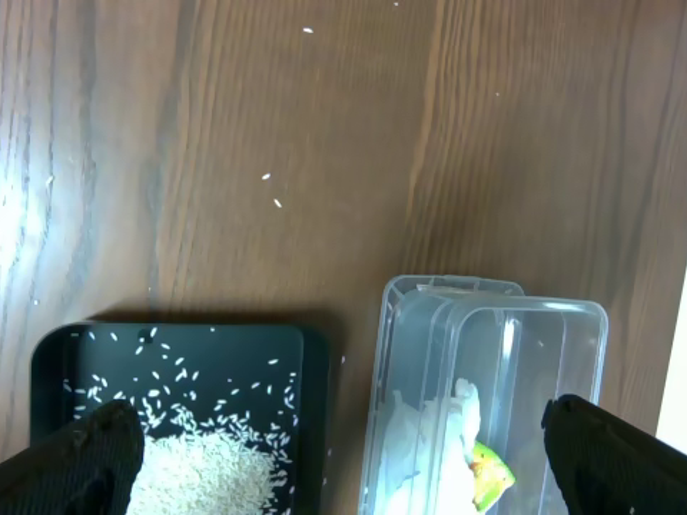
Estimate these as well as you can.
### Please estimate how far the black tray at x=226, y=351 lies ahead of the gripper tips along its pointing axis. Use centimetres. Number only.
21.1

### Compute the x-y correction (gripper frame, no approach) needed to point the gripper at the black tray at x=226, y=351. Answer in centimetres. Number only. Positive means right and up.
[-8.4, -14.3]

